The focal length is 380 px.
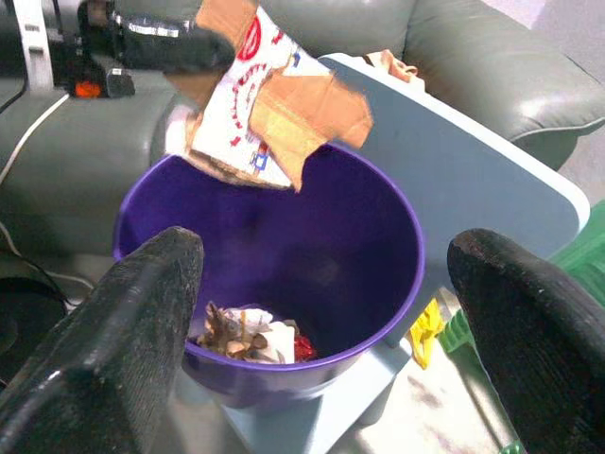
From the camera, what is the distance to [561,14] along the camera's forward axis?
3.866ft

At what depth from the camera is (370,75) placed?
472 millimetres

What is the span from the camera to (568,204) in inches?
13.96

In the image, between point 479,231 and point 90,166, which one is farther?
point 90,166

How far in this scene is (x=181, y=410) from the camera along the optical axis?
790 millimetres

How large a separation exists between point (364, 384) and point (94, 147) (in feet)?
1.922

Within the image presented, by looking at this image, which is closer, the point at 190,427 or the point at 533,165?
the point at 533,165

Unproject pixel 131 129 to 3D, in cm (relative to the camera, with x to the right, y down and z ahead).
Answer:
(-29.2, -16.2, 65.9)

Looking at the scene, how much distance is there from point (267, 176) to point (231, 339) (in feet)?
0.910

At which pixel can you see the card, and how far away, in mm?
(274, 105), 332 mm

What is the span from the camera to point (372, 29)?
94.5cm

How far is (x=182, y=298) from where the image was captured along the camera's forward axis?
0.085 m

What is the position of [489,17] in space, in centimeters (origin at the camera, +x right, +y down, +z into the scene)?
(41.5, -45.5, 84.4)

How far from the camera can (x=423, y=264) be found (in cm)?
32.9

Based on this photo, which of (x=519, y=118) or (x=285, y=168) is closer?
(x=285, y=168)

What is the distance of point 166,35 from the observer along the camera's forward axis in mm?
247

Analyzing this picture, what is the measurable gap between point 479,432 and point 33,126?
1.027m

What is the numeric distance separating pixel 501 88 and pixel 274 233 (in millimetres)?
507
